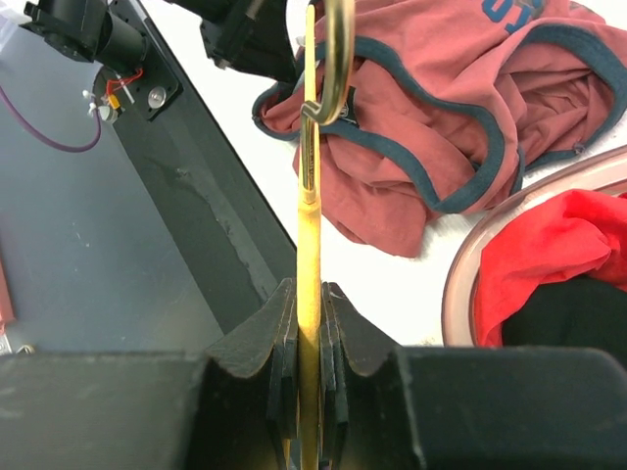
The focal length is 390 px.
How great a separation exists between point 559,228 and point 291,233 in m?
0.260

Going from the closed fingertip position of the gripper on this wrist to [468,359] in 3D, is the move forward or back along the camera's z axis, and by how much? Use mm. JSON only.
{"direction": "back", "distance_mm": 116}

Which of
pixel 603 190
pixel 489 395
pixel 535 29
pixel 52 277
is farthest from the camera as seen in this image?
pixel 52 277

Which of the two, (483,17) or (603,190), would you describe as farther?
(483,17)

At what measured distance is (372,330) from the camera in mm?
92

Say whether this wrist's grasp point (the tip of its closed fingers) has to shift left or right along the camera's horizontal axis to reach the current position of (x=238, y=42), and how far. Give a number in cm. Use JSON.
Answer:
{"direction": "left", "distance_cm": 5.5}

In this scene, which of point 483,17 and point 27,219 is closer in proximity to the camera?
point 483,17

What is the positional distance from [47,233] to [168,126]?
0.276 metres

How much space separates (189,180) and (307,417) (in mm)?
437

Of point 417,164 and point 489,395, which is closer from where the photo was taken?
point 489,395

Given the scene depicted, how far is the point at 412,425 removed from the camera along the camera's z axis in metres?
0.031

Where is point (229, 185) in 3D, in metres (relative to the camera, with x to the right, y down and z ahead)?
(-0.098, -0.058, 0.463)

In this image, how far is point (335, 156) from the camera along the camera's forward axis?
0.358 meters

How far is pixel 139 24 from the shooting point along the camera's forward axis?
0.528 metres

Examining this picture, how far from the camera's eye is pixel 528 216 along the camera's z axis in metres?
0.241

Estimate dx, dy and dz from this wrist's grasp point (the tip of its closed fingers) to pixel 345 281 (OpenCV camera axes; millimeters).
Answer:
(38, 31, 250)

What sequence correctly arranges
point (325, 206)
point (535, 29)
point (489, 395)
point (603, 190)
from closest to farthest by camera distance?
1. point (489, 395)
2. point (603, 190)
3. point (535, 29)
4. point (325, 206)

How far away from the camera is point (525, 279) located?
0.246 meters

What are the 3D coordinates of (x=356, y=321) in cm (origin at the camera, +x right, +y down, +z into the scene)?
(1.1, 2.2, 9.8)

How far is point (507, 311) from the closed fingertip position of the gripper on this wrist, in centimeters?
17.3

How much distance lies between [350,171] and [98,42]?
36.5 centimetres

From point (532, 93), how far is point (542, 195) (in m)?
0.133

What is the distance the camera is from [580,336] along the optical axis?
245 millimetres

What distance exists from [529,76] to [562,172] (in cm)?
11.5

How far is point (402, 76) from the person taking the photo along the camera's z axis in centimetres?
30.3

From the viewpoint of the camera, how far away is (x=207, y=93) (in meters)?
0.486

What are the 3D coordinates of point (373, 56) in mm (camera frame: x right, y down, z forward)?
(52, -149, 322)
